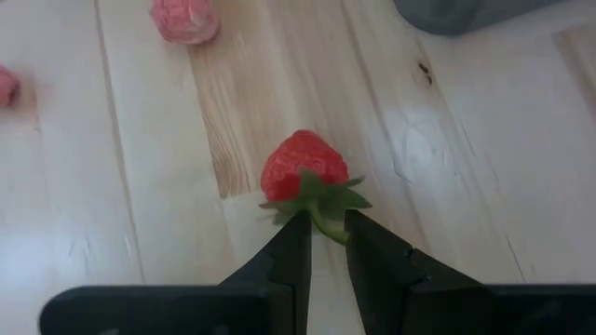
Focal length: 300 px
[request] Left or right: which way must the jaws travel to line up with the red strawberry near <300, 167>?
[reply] Left
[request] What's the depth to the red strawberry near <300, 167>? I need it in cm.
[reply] Roughly 11.1 cm
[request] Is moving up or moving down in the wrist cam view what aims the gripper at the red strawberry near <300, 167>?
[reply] Up
